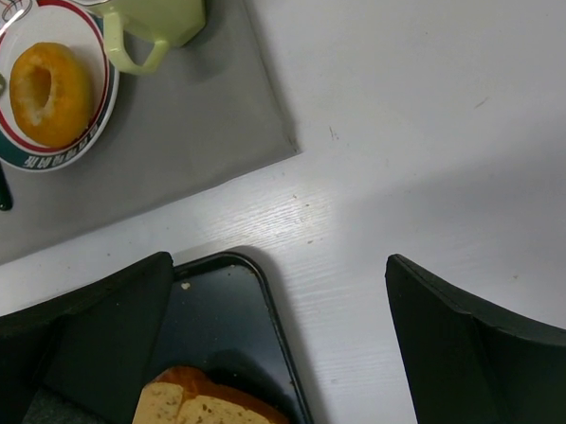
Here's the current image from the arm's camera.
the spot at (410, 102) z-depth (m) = 0.310
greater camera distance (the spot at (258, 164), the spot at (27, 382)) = spot at (258, 164)
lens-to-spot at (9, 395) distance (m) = 0.065
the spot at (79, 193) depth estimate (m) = 0.398
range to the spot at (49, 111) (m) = 0.353
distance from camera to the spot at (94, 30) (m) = 0.371
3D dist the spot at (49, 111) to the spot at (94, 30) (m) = 0.093
